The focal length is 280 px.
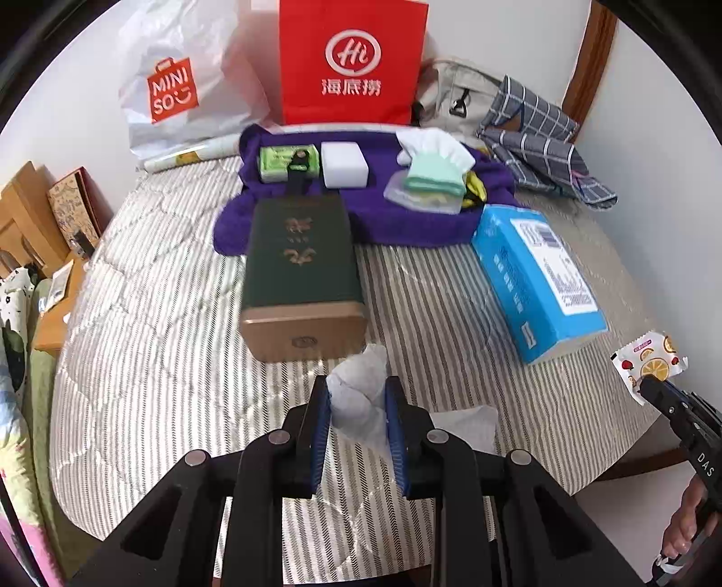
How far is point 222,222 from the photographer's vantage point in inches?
9.29

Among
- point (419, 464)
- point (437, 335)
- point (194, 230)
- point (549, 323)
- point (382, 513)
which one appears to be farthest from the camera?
point (194, 230)

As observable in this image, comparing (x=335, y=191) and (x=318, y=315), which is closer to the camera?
(x=318, y=315)

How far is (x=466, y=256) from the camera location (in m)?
0.285

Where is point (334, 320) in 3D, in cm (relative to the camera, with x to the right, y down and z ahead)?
(-1.3, 0.4, 16.5)

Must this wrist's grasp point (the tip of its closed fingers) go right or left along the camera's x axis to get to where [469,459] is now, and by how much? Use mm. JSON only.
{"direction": "right", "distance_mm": 32}

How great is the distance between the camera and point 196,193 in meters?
0.309

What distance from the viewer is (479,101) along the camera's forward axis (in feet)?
1.184

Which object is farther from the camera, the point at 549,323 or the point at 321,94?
the point at 321,94

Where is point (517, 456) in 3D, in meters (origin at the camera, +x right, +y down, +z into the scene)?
(0.047, 0.041, 0.063)

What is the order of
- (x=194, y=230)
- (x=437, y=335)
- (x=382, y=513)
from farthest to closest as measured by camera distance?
(x=194, y=230) → (x=437, y=335) → (x=382, y=513)

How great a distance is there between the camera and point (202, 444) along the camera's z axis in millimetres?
168

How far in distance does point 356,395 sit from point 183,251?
0.261m

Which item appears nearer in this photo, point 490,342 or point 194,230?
point 490,342

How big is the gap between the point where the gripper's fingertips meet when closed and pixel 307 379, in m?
0.083

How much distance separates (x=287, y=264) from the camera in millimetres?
176

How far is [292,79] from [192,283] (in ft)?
1.175

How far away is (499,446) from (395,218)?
22.5 centimetres

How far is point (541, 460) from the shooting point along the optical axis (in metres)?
0.179

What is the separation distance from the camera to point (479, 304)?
0.834ft

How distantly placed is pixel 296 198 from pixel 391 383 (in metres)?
0.171

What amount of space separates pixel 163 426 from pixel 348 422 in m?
0.166

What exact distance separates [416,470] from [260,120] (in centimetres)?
50.6

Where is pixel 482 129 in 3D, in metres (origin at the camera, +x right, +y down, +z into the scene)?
(0.235, -0.345, 0.397)

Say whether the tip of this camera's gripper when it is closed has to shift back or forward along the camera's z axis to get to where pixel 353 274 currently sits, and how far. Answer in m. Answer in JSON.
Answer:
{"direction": "forward", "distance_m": 0.047}

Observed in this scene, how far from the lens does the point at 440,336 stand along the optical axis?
23.2 centimetres

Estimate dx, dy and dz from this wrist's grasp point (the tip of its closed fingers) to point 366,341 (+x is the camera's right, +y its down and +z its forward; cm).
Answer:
(0.8, -1.3, 9.2)
